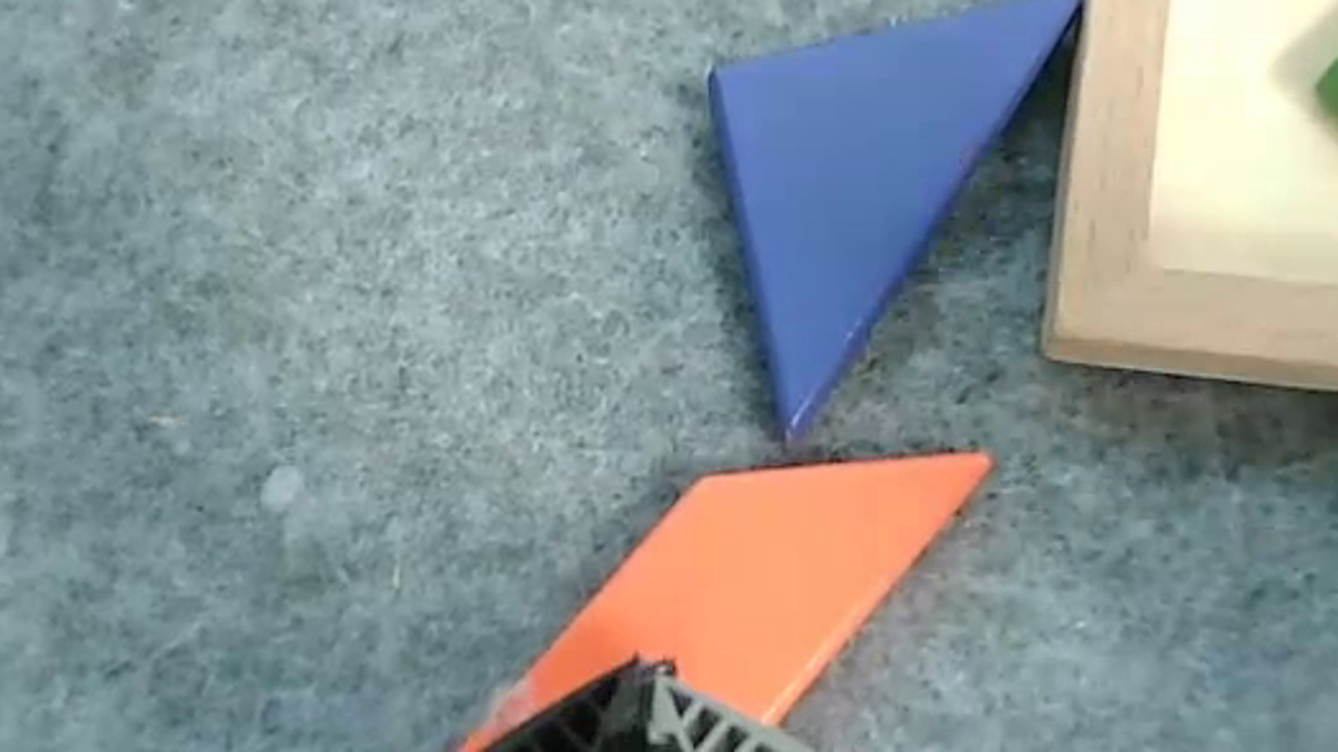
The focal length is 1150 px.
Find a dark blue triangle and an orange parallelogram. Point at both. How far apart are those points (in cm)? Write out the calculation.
Dark blue triangle: pixel (881, 157), depth ≈ 13.9 cm
Orange parallelogram: pixel (766, 579), depth ≈ 13.2 cm
Offset in the image plane ≈ 5.2 cm
Depth offset = 13.9 - 13.2 = 0.7 cm
Straight-line distance = √(offset in the image plane² + depth offset²) = √(5.2² + 0.7²) = 5.2 cm
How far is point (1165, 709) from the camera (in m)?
0.134
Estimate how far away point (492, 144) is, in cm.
15.4
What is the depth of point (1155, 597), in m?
0.136
